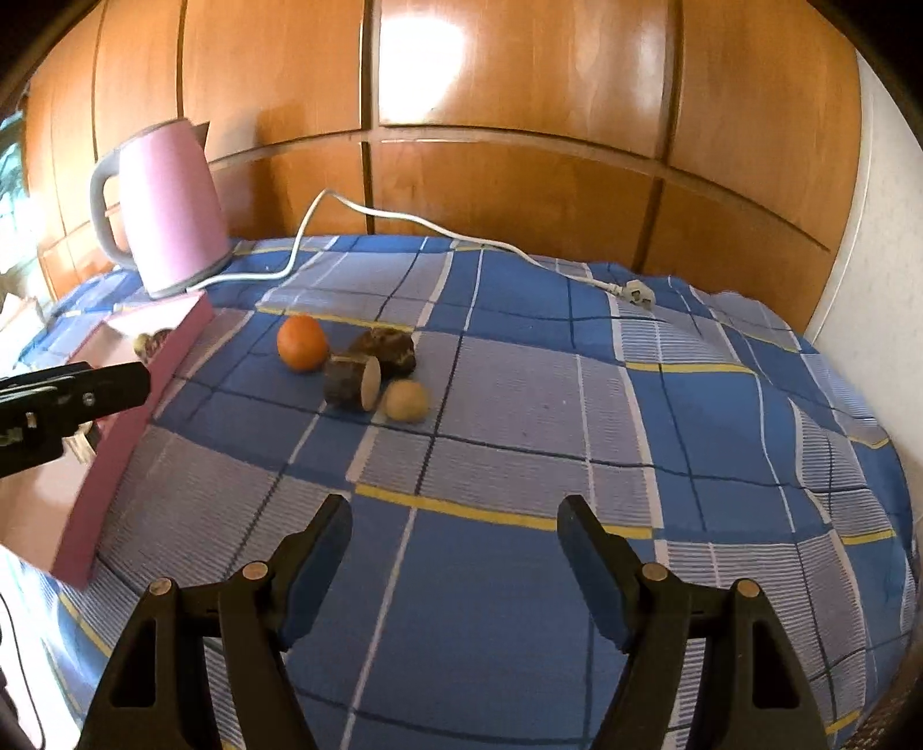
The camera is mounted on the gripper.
Of the right or left border of the picture, which does the plug sit away from?
1. right 2. left
-> 2
Listing them right to left as the camera sees them, which should I name first, the plug or the small tan fruit at (407, 400)?
1. the small tan fruit 2. the plug
-> 2
